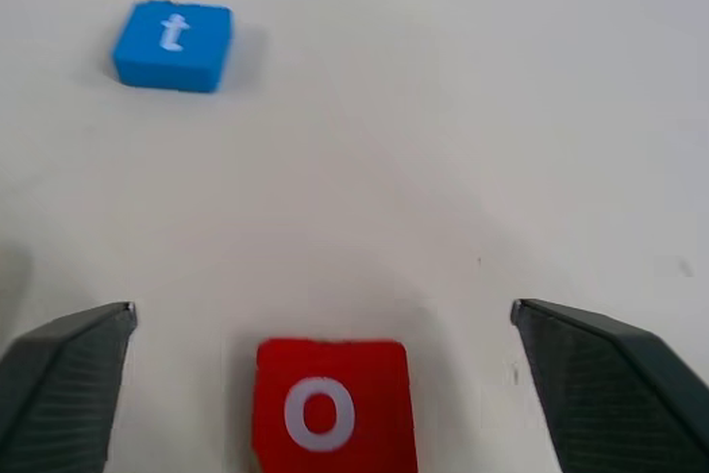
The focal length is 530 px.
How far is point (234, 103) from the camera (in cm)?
17.3
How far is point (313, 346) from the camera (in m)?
0.117
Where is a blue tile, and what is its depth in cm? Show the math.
Pixel: (174, 43)
Endpoints: (119, 40), (226, 51)
Span in the image = √((226 − 119)² + (51 − 40)²) = 108 px
True span ≈ 3.4 cm
Distance from the camera = focal length × true span / span in the image = 530 × 3.4 / 108 = 16.7 cm
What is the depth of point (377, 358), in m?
0.116
